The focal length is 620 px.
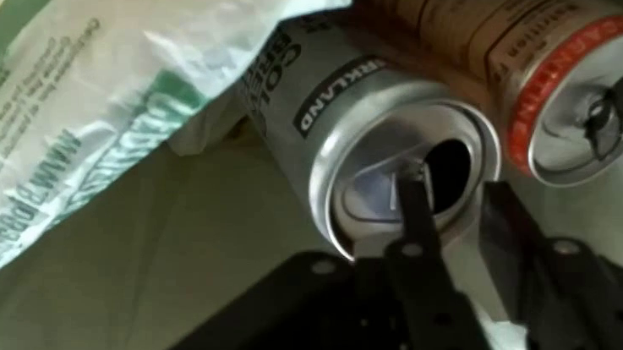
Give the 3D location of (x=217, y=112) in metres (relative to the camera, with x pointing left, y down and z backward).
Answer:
(0.052, -0.035, -0.347)

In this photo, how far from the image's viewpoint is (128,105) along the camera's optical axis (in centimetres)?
13.7

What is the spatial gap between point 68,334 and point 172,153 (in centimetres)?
12.1

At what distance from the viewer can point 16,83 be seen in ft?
0.473

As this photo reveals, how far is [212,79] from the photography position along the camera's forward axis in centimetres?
13.6

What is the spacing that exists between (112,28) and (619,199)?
0.171 metres

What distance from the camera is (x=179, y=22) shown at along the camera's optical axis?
12.9 centimetres

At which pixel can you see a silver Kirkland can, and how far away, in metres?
(375,144), 0.167 metres

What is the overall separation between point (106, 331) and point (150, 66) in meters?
0.153

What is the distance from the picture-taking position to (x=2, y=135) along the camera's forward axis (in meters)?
0.146

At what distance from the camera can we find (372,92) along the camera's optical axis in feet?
0.519

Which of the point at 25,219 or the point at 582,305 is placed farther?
the point at 25,219

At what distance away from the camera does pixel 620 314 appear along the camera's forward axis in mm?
97

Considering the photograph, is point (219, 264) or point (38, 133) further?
point (219, 264)

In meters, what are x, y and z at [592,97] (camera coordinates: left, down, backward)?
(-0.081, -0.022, -0.174)

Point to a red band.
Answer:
[549,85]

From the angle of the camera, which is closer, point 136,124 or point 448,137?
point 136,124

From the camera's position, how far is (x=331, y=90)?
16.7cm

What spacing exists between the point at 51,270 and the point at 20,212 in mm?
106
